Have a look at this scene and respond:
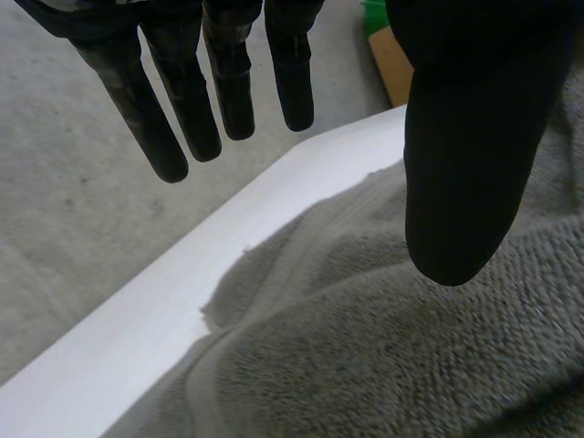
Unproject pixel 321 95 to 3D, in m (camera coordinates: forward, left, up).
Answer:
(1.032, -0.083, 0.366)

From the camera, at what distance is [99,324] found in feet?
1.571

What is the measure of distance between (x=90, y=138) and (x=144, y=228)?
0.165 m

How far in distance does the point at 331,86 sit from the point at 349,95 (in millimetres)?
99

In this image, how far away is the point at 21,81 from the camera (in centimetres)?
50.2

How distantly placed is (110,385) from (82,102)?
1.439 ft

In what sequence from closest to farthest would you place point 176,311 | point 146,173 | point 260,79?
point 176,311, point 146,173, point 260,79

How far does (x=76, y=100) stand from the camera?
1.809 feet

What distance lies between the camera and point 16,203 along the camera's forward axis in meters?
0.482

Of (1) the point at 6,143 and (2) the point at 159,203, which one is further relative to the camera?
(2) the point at 159,203

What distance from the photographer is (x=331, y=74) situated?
1075mm

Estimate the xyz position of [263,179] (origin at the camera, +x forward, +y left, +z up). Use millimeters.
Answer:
(754, 62, 90)

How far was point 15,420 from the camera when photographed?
359 mm

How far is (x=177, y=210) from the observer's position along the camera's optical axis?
0.657 meters

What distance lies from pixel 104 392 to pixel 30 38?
50.9 centimetres

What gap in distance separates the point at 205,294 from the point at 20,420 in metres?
0.214

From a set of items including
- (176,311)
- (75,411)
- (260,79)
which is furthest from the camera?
(260,79)

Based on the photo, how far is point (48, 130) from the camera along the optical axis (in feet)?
1.706

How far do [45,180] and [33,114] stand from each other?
9.5cm

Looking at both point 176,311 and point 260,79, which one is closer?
point 176,311

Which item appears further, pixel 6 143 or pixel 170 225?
pixel 170 225

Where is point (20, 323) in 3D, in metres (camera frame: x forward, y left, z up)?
(0.471, 0.361, -0.135)

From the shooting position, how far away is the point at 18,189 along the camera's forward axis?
1.593 feet
